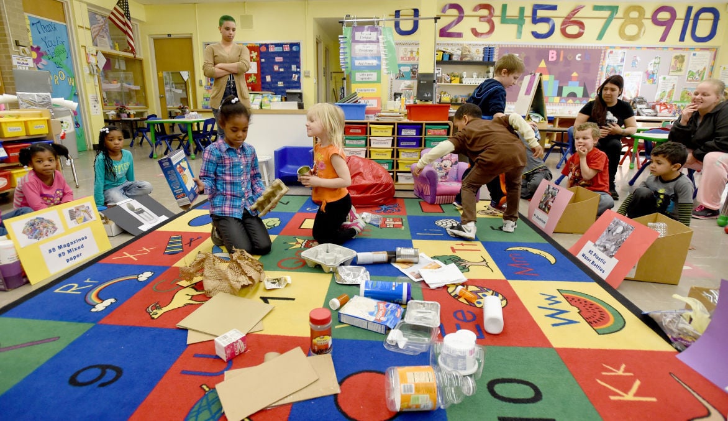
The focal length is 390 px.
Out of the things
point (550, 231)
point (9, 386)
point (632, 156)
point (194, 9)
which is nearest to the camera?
point (9, 386)

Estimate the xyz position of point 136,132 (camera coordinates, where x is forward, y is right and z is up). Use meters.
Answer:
(9.11, -5.32, 1.82)

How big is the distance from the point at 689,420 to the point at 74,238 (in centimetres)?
333

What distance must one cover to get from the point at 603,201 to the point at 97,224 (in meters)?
4.10

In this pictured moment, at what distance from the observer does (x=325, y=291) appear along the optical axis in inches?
87.8

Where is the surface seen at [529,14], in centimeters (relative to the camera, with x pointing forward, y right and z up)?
(847, 361, 426)

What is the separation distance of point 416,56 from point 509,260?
22.5 ft

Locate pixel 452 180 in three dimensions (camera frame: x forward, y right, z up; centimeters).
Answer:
(433, 99, 34)

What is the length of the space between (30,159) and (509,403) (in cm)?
358

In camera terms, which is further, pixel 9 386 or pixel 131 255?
pixel 131 255

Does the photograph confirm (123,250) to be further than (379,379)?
Yes

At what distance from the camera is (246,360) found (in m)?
1.65

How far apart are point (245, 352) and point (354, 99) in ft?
12.4

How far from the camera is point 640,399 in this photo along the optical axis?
146cm

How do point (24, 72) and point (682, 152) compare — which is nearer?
point (682, 152)

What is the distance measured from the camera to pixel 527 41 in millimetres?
8586

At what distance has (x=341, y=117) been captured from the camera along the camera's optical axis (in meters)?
2.76

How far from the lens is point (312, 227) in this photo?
10.4 ft

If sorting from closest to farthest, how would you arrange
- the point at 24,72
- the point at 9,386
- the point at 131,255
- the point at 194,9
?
1. the point at 9,386
2. the point at 131,255
3. the point at 24,72
4. the point at 194,9

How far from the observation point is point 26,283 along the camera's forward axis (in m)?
2.31

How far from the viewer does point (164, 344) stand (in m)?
1.74

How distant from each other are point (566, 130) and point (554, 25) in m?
3.77

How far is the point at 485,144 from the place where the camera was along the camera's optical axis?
303cm
